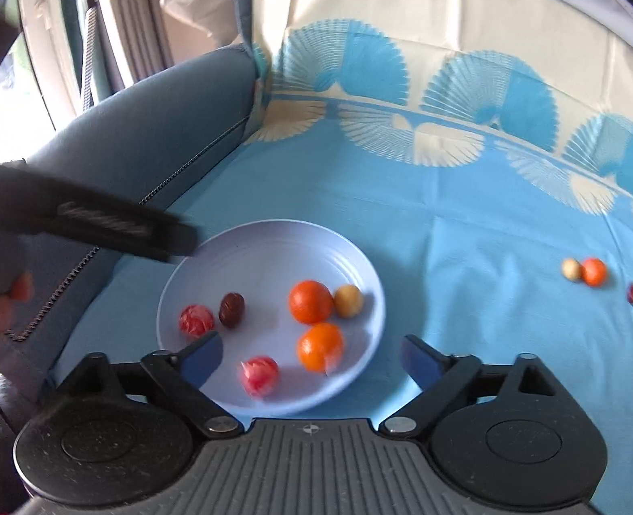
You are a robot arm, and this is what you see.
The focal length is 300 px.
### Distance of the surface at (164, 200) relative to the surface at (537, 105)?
63.3 centimeters.

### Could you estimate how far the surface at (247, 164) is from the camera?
42.7 centimeters.

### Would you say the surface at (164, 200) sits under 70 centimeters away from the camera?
Yep.

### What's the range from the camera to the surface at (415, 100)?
46.9 centimeters.

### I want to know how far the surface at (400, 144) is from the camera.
45.5 centimeters.

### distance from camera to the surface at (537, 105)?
38.2 centimeters.

